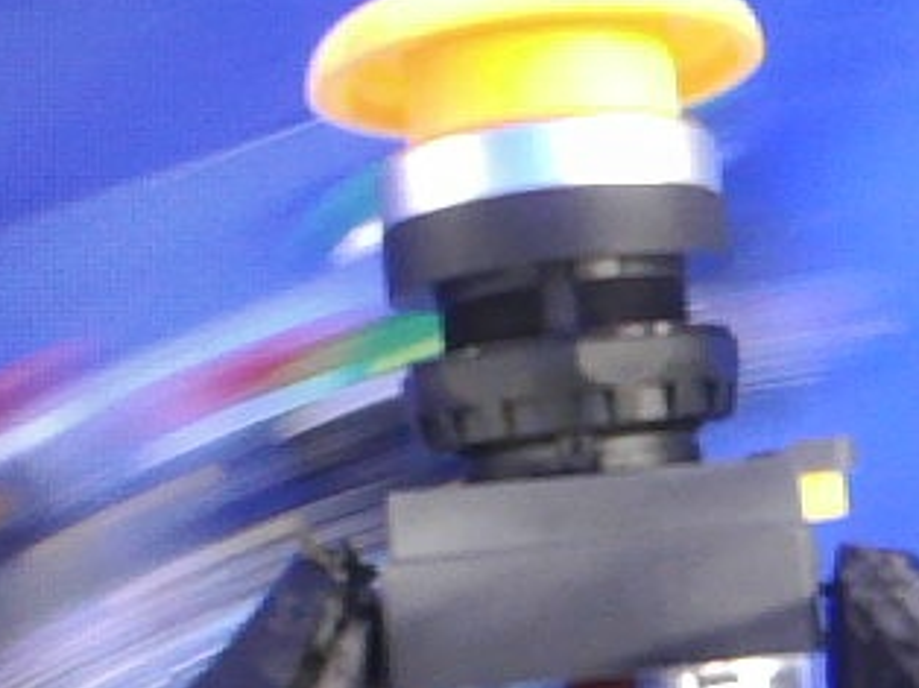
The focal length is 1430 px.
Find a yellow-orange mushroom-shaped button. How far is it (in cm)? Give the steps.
Location: (528, 36)
Endpoints: (311, 66), (756, 21)
Size in pixels = sqrt((756 - 311)^2 + (66 - 21)^2) = 447 px
True size ≈ 3.5 cm
Distance from the camera = focal length * true size / size in pixels = 1430 * 3.5 / 447 = 11.2 cm
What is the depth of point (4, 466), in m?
0.338
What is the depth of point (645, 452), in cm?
11.2
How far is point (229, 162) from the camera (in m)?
0.384
